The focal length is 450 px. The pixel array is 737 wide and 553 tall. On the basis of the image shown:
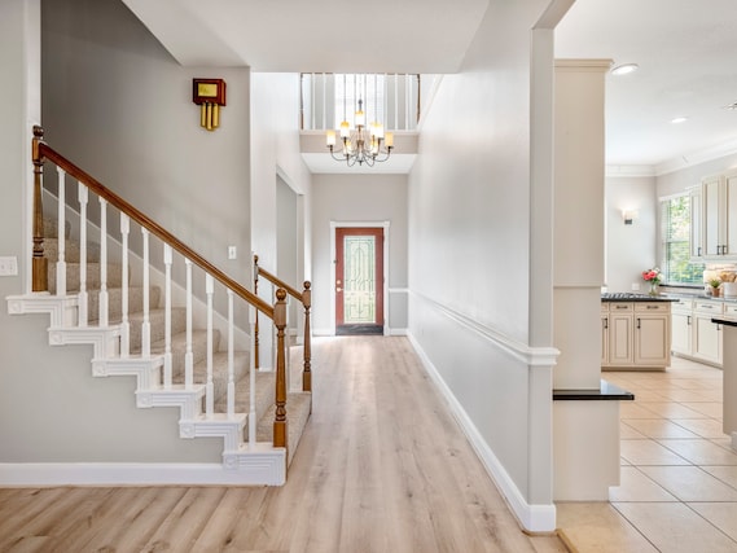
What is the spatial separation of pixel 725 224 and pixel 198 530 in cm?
696

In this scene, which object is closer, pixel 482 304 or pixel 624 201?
pixel 482 304

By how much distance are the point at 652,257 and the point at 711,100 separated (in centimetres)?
352

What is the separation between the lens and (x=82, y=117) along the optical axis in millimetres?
3848

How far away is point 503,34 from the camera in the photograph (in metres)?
2.60

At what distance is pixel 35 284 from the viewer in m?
2.72

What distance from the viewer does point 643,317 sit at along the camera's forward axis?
5.55 m

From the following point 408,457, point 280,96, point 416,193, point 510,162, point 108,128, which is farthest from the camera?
point 416,193

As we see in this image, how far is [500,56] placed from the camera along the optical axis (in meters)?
2.65

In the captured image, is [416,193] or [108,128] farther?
[416,193]

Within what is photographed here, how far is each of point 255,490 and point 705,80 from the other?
5.16 meters

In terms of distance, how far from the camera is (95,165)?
12.6 ft

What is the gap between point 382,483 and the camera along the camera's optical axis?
2.70 m

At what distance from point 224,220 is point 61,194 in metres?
1.30

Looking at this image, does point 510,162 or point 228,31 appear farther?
point 228,31

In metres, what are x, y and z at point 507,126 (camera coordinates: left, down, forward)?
(-0.78, -0.85, 2.54)

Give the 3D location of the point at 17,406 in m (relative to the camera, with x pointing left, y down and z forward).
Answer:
(2.10, 0.78, 2.72)

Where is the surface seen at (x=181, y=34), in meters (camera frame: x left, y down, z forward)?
(1.33, -1.73, 3.23)

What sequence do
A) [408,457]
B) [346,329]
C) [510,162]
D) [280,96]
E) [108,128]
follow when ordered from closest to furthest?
[510,162]
[408,457]
[108,128]
[280,96]
[346,329]

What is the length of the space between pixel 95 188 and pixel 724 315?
6.88 meters

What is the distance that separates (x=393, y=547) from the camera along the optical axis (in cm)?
209

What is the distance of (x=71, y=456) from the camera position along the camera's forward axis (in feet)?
8.96

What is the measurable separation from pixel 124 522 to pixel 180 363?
1.02 m
